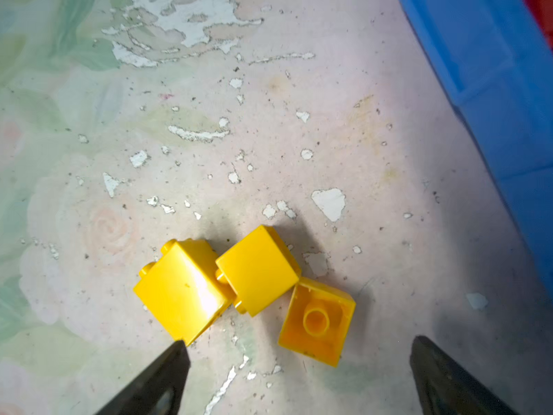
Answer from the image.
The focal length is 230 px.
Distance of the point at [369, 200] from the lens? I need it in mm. 140
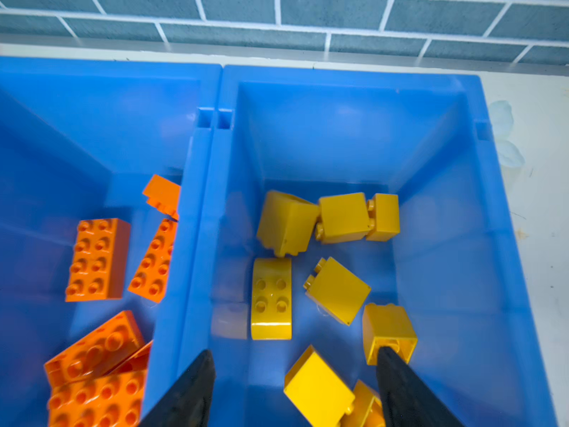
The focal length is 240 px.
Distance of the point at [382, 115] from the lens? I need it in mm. 156
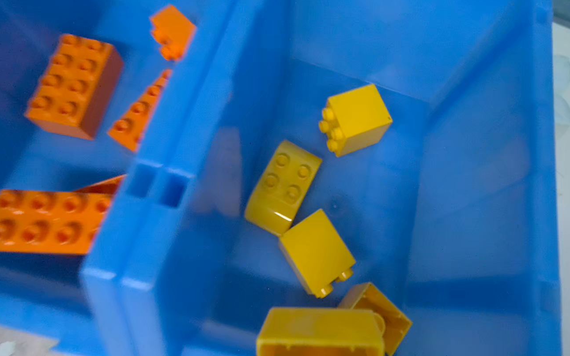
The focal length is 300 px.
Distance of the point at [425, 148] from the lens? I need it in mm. 238
